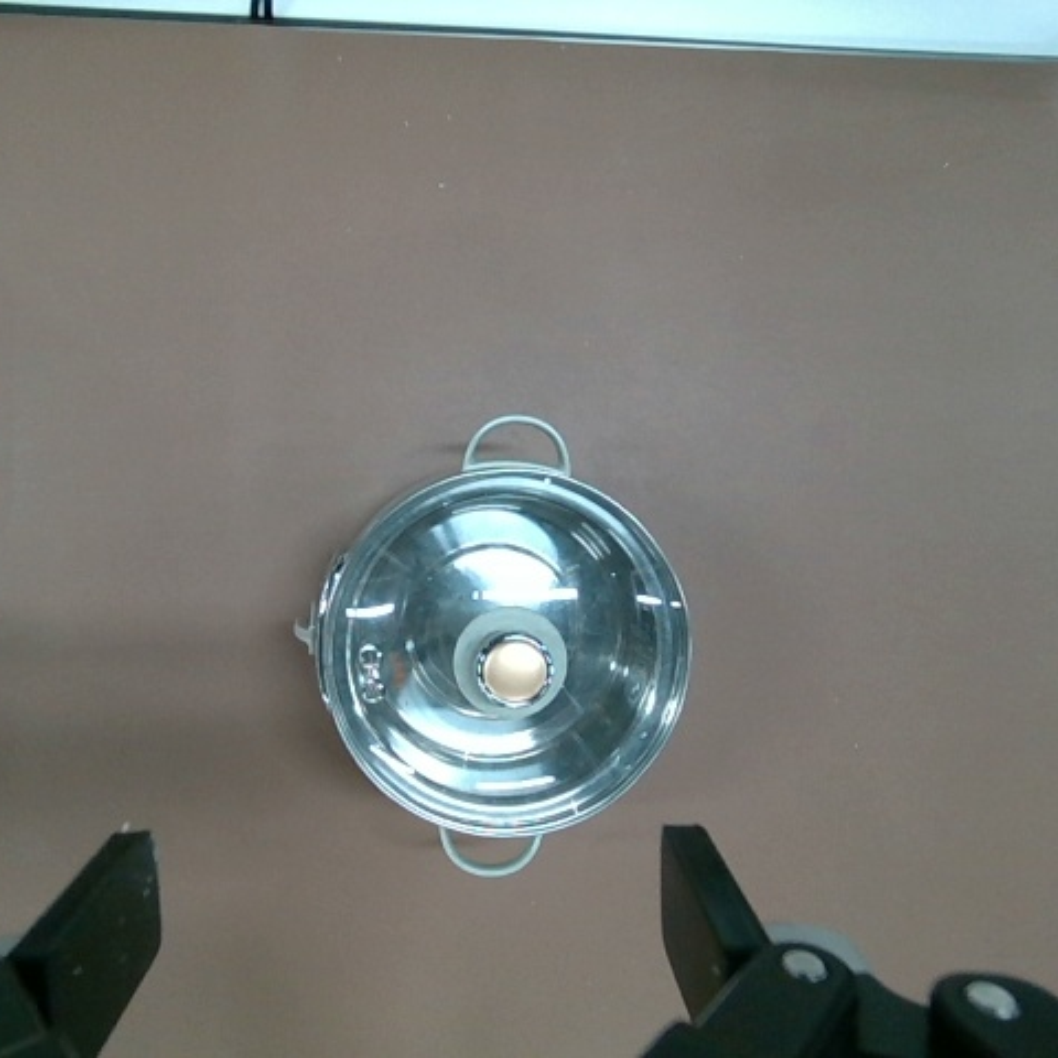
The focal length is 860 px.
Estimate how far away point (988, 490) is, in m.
0.702
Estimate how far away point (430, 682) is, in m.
0.620
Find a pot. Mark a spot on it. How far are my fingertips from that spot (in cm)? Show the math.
Where the fingertips would meet: pixel (409, 843), depth ≈ 16.4 cm
Pot: pixel (497, 638), depth ≈ 51.2 cm
Forward = object depth − fingertip depth = 51.2 − 16.4 = 34.8 cm
Right of the fingertips ≈ 2.9 cm
Down from the fingertips ≈ 0.3 cm
Straight-line distance = √(forward² + right² + down²) = √(34.8² + 2.9² + 0.3²) = 34.9 cm
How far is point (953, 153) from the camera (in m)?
0.689
